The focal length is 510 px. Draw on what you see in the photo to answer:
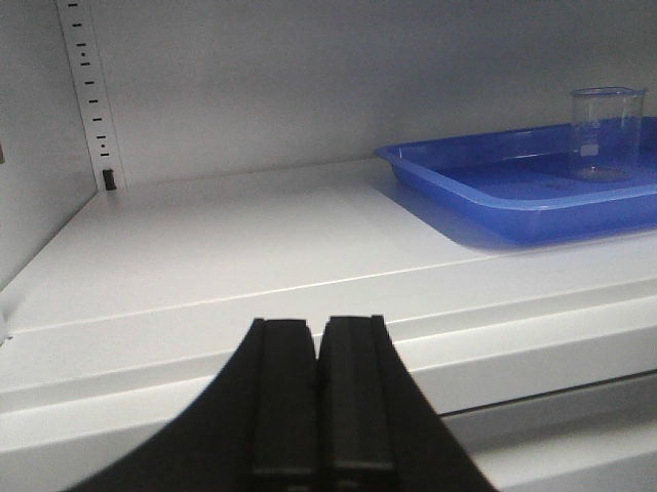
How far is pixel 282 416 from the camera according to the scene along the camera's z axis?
0.271ft

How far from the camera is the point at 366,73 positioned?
2.021ft

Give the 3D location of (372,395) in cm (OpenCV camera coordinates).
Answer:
(0.9, 2.9, 8.5)

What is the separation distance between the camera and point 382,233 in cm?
35.8

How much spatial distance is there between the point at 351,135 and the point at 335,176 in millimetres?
104

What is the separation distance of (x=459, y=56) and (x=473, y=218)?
1.194 feet

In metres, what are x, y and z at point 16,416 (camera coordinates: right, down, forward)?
(-0.119, 0.077, 0.203)

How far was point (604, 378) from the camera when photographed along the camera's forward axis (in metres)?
0.231

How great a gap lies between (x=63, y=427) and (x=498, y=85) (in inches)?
24.36

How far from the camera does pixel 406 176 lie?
450 millimetres

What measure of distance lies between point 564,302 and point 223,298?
0.173 m

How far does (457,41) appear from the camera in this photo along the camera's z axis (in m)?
0.628

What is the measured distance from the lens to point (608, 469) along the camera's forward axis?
9.54 inches

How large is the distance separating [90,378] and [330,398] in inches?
6.47

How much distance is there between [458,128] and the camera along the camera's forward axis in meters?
0.657

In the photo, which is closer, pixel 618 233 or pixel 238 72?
pixel 618 233

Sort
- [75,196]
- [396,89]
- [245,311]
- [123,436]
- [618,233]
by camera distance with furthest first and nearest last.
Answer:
[396,89]
[75,196]
[618,233]
[245,311]
[123,436]

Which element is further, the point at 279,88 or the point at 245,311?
the point at 279,88

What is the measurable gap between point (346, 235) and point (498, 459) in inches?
6.76

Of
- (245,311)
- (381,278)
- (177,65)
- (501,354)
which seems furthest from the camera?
(177,65)

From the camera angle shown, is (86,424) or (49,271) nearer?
(86,424)

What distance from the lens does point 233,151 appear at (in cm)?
60.9

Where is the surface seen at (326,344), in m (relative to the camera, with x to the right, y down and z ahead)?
(0.002, 0.024, 0.102)
